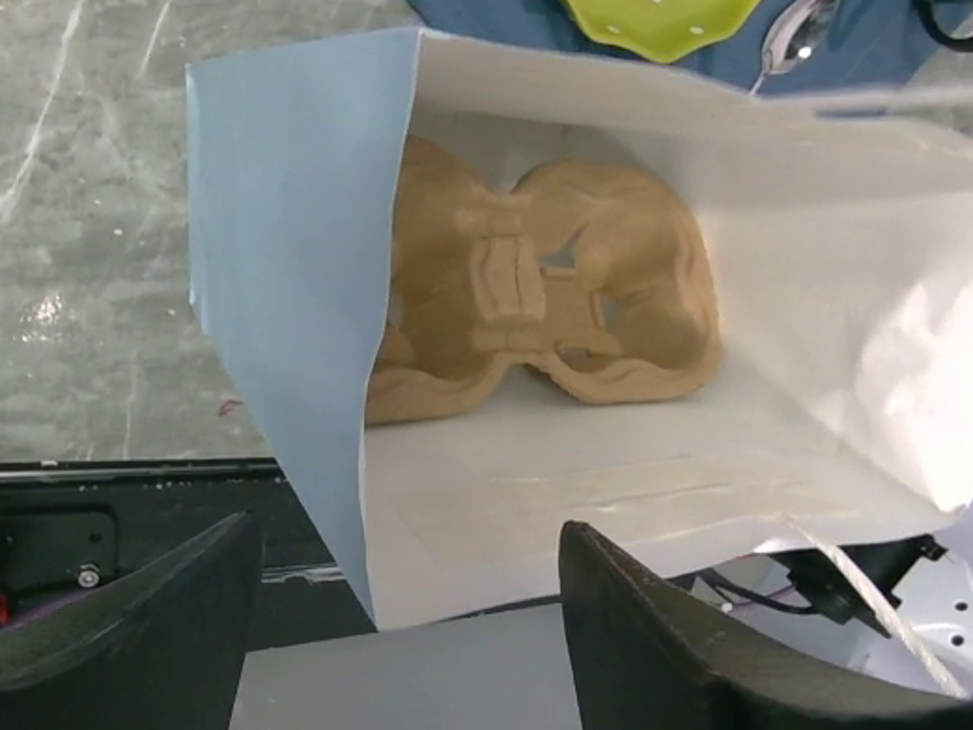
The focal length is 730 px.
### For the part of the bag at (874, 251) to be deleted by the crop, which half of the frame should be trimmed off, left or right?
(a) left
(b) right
b

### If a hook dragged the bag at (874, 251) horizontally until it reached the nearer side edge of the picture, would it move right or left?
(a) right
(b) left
a

